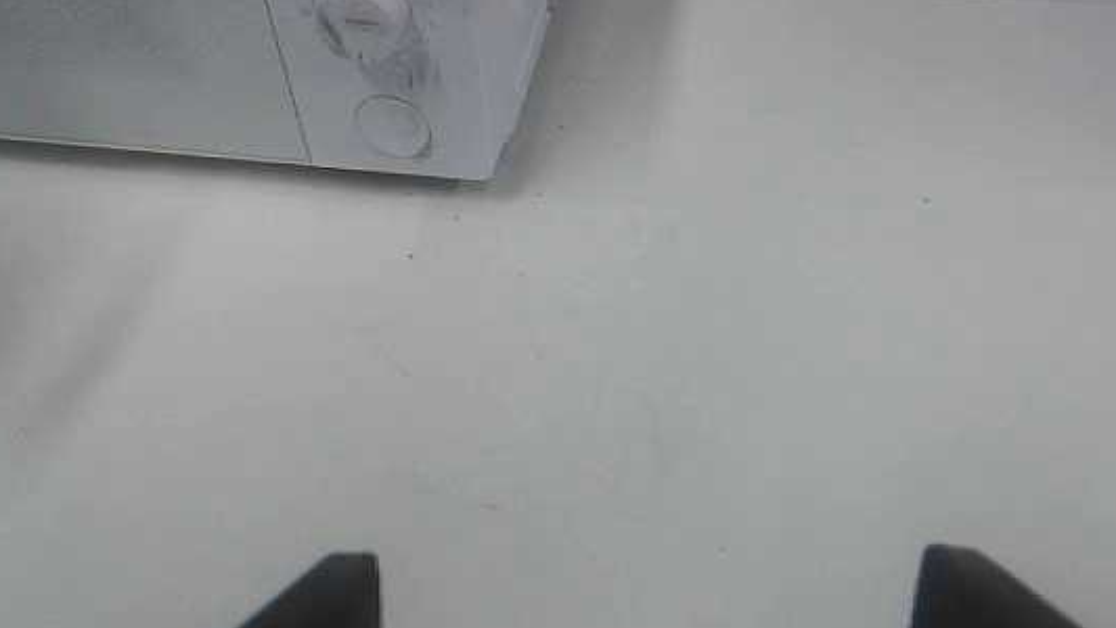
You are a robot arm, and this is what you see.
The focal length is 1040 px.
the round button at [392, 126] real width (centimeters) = 3.5
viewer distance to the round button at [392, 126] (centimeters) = 50.8
